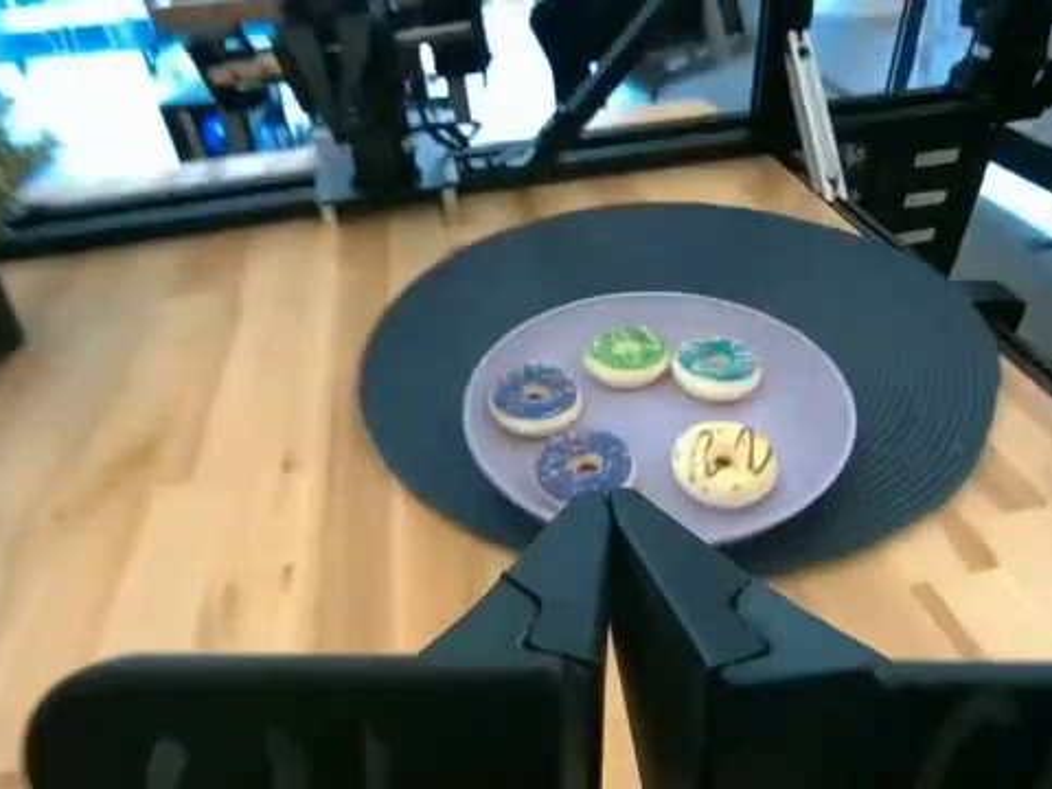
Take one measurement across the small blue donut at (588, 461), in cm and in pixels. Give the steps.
Real size ≈ 4.6 cm
Edge pixels: (538, 473), (630, 452)
Apparent size = sqrt((630 - 538)^2 + (473 - 452)^2) = 94 px
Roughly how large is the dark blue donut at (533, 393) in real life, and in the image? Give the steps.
Real size ≈ 4.5 cm
Edge pixels: (494, 392), (577, 392)
Apparent size = 577 - 494 = 83 px
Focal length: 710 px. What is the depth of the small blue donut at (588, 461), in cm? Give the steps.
Distance = focal length * real size / apparent size = 710 * 4.6 / 94 = 34.7 cm
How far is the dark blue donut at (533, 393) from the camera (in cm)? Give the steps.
Distance = focal length * real size / apparent size = 710 * 4.5 / 83 = 38.5 cm
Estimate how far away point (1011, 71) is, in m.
0.69
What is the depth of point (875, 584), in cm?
30.8
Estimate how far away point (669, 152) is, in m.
0.67
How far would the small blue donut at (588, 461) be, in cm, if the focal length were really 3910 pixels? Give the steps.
Distance = focal length * real size / apparent size = 3910 * 4.6 / 94 = 191.3 cm
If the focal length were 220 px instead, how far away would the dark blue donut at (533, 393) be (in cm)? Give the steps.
Distance = focal length * real size / apparent size = 220 * 4.5 / 83 = 11.9 cm
